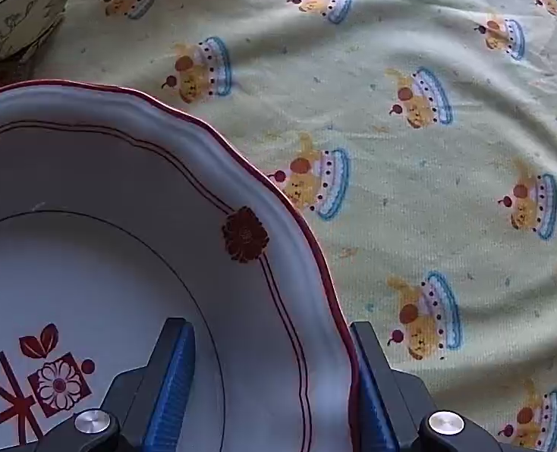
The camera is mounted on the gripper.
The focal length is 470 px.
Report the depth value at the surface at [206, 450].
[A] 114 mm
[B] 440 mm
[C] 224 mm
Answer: [A] 114 mm
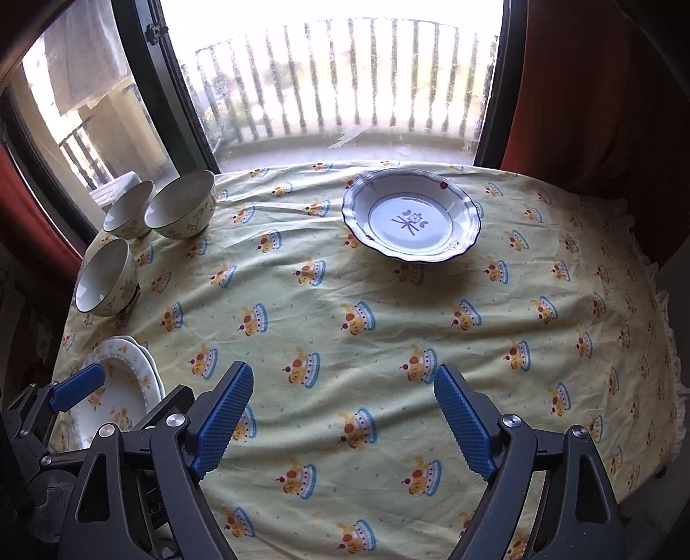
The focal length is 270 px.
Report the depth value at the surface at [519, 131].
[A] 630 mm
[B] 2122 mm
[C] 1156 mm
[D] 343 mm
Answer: [D] 343 mm
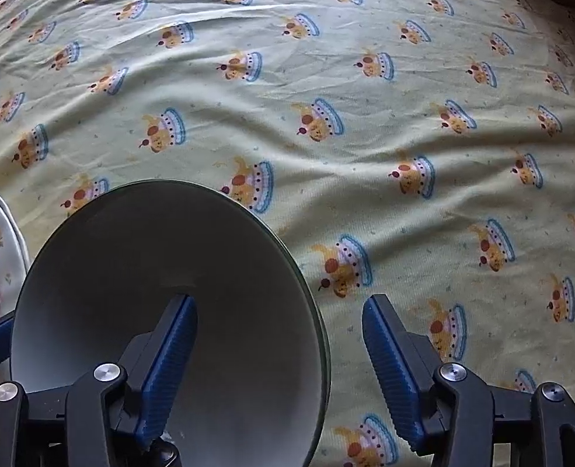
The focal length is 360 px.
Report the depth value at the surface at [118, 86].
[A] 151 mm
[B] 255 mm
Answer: [B] 255 mm
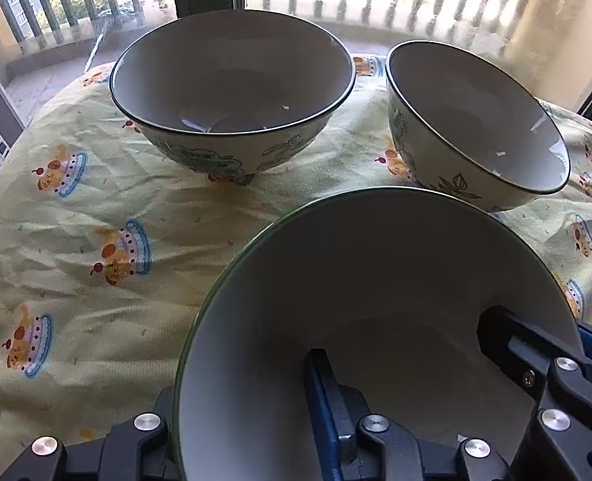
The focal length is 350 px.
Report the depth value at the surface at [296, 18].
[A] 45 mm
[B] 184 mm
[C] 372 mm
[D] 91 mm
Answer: [B] 184 mm
